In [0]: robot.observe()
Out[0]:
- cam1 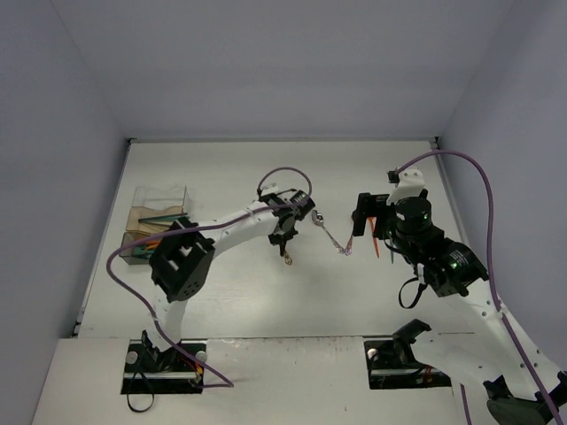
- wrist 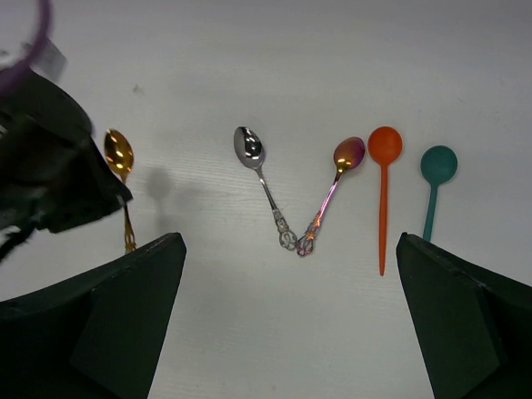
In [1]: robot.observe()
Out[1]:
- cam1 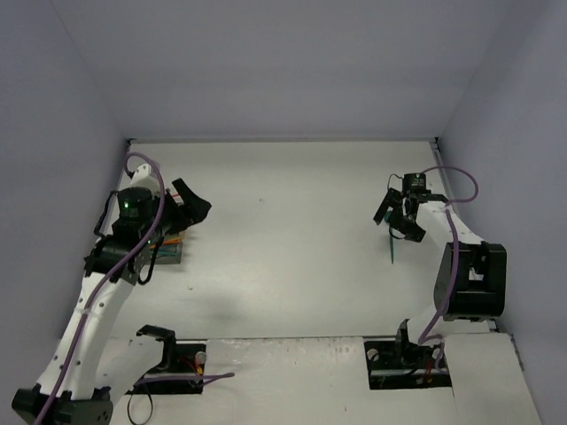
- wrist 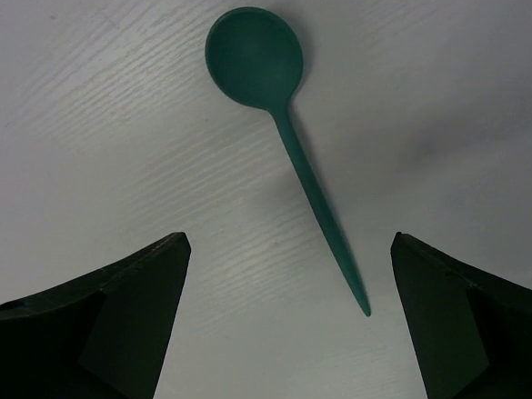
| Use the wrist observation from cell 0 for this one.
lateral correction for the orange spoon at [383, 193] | Right |
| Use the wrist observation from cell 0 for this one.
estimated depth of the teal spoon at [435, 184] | 415 mm |
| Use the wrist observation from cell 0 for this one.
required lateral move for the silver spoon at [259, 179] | Left |
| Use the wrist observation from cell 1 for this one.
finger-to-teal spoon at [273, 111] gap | 61 mm |
